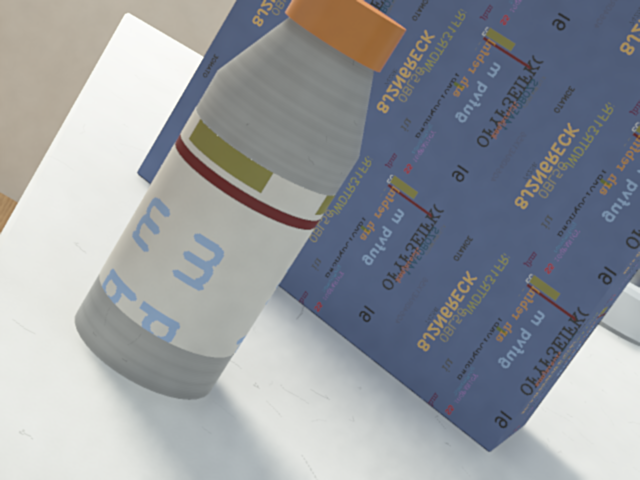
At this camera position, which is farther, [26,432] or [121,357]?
[121,357]

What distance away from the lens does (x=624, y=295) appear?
30.00 inches

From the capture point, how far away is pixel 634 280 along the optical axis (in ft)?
2.589

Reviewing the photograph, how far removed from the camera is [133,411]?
0.274 meters

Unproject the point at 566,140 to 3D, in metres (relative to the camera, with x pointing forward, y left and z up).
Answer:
(0.386, -0.089, 0.036)

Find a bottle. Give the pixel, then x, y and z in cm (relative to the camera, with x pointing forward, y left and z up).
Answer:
(237, 198), at (27.4, 2.1, 1.1)

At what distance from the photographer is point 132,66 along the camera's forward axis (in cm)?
65.1

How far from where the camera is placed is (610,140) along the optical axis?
38.0cm

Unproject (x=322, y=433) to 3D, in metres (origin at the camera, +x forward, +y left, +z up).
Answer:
(0.329, -0.001, -0.060)

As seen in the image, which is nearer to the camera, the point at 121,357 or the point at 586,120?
the point at 121,357

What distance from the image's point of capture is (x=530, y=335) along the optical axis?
392 millimetres

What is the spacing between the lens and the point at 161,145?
453mm

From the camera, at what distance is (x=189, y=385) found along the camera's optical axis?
0.966ft

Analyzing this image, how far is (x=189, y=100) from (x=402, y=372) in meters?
0.145

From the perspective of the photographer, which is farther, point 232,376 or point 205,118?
point 232,376

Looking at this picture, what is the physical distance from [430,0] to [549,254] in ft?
0.349

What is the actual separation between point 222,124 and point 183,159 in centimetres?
1.5

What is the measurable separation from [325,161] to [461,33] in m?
0.147
